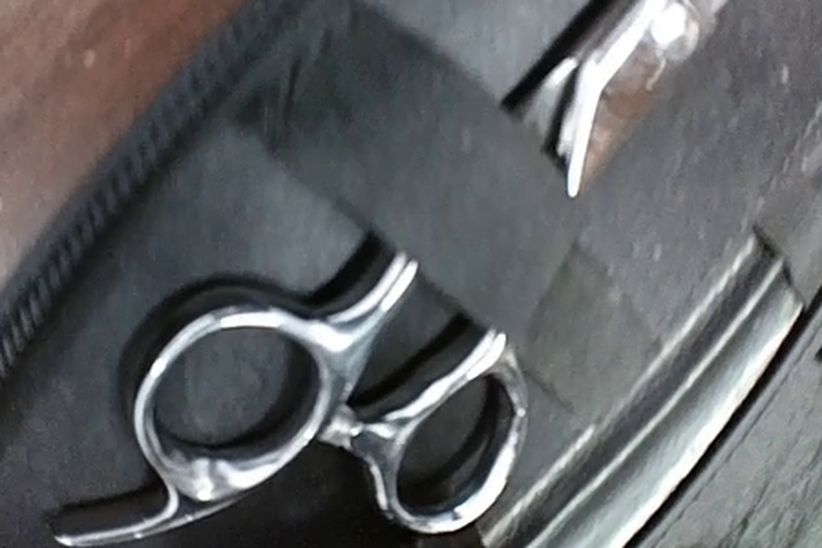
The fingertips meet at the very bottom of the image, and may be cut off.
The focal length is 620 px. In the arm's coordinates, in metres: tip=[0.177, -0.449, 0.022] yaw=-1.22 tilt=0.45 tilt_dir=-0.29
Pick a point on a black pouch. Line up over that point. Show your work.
Black pouch: pixel (749, 326)
Going straight down, the gripper lands at: (413, 504)
Gap right in the image ≈ 0.067 m
Gap up in the image ≈ 0.031 m
Image right, in the arm's axes = (cos(yaw), sin(yaw)) = (cos(-1.22), sin(-1.22)) = (0.344, -0.939)
Image up, in the arm's axes = (-sin(yaw), cos(yaw)) = (0.939, 0.344)
Move = gap right * image right + gap up * image up = 0.067 * (0.344, -0.939) + 0.031 * (0.939, 0.344) = (0.052, -0.052) m
Goal = tip + move = (0.177, -0.449) + (0.052, -0.052) = (0.229, -0.501) m
Length of the move = sqrt(0.052^2 + (-0.052)^2) = 0.074 m
Lined up already (within 0.02 m)? 0.074 >= 0.02, so no
